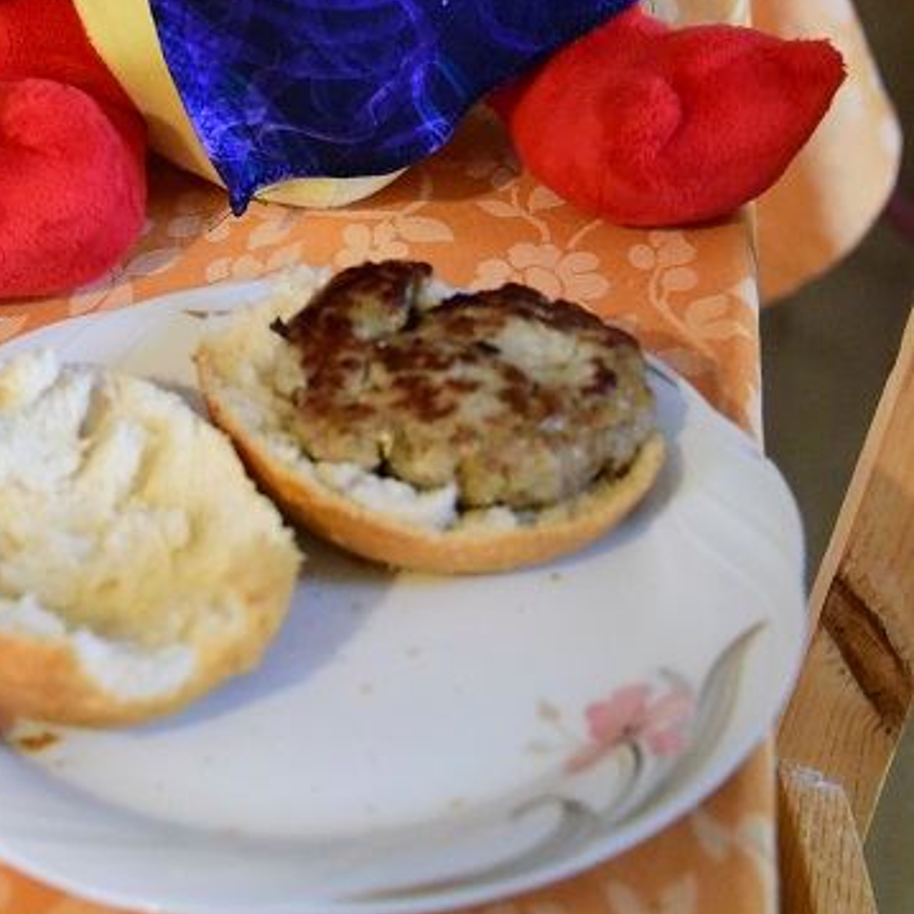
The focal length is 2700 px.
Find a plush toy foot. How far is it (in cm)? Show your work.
Location: (670, 118)
Opposite edges: (513, 136), (833, 95)
Size in pixels = sqrt((833 - 513)**2 + (136 - 95)**2) = 323 px
Actual size ~ 9.2 cm
Distance = focal length * actual size / size in pixels = 2700 * 9.2 / 323 = 76.9 cm
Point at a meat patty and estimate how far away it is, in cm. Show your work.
Location: (464, 385)
Opposite edges: (286, 355), (653, 421)
Size in pixels = sqrt((653 - 286)**2 + (421 - 355)**2) = 373 px
Actual size ~ 9.1 cm
Distance = focal length * actual size / size in pixels = 2700 * 9.1 / 373 = 65.9 cm
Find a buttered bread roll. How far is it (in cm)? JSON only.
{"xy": [59, 538], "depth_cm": 64.2}
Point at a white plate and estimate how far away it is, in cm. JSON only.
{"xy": [380, 698], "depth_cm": 62.9}
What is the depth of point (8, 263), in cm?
74.4
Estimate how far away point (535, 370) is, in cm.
66.6
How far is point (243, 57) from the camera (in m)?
0.761
